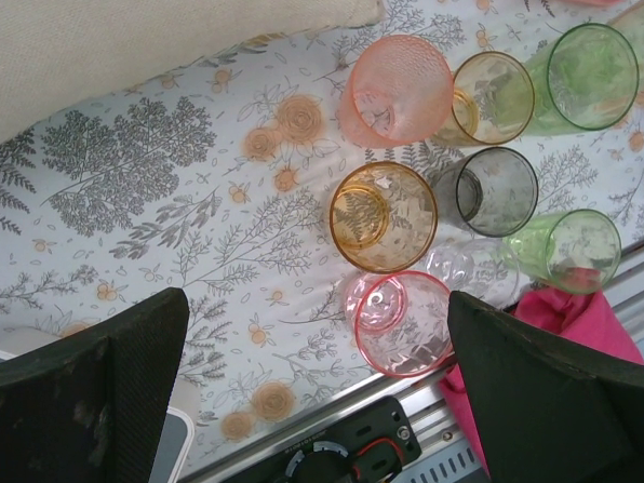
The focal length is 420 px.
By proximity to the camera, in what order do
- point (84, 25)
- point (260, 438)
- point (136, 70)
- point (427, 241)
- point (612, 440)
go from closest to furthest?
1. point (612, 440)
2. point (84, 25)
3. point (136, 70)
4. point (427, 241)
5. point (260, 438)

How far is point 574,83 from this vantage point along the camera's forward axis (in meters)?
0.396

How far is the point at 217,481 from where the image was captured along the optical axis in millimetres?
397

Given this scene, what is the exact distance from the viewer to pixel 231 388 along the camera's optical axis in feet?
1.296

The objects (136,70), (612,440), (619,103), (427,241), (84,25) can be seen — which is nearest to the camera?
(612,440)

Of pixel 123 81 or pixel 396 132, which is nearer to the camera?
pixel 123 81

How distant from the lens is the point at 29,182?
353 millimetres

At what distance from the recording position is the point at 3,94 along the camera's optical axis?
0.251m

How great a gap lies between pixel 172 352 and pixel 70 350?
1.85 inches

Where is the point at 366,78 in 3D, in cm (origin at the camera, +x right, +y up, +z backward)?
(3.8, 13.8, -35.8)

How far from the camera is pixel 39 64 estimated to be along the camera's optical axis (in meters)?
0.249

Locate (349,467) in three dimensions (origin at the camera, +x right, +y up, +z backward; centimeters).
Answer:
(2.5, -20.3, -37.7)

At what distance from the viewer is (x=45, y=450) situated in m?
0.070

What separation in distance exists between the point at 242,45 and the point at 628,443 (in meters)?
0.391

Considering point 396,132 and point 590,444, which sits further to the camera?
point 396,132

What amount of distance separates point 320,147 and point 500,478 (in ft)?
1.073

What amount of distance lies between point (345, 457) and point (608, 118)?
375mm

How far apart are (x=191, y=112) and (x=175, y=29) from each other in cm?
10.6

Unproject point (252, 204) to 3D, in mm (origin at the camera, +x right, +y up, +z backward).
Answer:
(-64, 34, -387)

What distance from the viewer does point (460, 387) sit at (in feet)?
1.313

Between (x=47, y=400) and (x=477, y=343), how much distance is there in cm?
10.5

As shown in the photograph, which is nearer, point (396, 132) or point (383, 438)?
point (396, 132)

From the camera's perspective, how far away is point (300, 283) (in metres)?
0.400
